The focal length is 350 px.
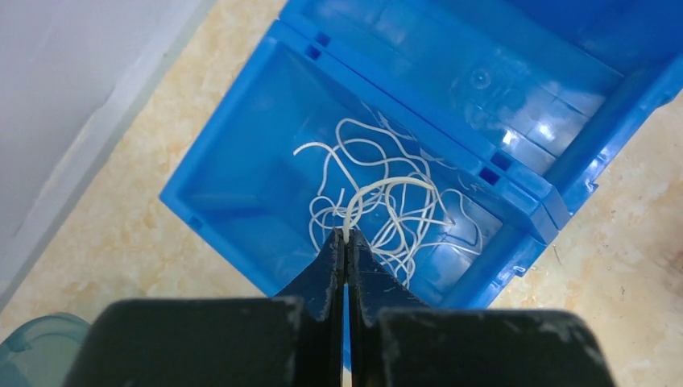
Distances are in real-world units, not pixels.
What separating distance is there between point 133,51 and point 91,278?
0.263 meters

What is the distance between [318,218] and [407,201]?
85 millimetres

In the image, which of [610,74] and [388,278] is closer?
[388,278]

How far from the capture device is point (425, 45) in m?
0.317

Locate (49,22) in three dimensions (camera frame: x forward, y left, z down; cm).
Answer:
(30.2, 26.1, -14.9)

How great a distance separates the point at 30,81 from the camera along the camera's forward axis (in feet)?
1.057

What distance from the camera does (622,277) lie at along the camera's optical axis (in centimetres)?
28.1

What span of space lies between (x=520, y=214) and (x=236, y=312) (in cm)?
20.3

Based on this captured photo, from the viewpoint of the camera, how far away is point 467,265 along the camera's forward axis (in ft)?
0.997

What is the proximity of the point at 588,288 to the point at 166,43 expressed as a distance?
48.5cm

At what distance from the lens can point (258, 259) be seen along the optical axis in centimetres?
24.4

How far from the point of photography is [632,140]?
0.281m

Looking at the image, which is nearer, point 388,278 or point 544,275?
point 388,278

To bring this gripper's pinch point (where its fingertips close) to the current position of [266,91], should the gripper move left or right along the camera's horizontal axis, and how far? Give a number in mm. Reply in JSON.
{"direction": "left", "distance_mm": 59}

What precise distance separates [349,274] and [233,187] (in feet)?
0.737

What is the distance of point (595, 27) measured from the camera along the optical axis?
10.08 inches

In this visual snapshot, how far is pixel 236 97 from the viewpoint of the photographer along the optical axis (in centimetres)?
23.6

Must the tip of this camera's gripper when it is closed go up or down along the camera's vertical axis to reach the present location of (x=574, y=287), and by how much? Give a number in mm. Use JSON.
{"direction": "down", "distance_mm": 59}

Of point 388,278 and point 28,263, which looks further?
point 28,263

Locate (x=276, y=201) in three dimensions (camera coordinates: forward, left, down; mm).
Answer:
(343, 69, 7)

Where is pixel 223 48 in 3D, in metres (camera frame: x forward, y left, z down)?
(0.367, 0.131, -0.153)

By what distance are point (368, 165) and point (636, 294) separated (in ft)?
0.801

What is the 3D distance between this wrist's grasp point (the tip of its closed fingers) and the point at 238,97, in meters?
0.142

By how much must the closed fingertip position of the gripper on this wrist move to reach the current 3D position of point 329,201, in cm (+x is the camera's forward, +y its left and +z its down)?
(17.9, 1.6, -1.2)

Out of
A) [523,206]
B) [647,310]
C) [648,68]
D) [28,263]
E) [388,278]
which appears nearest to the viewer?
[388,278]

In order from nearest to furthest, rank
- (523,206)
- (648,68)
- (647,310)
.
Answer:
1. (523,206)
2. (648,68)
3. (647,310)

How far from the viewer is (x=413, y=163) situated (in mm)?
309
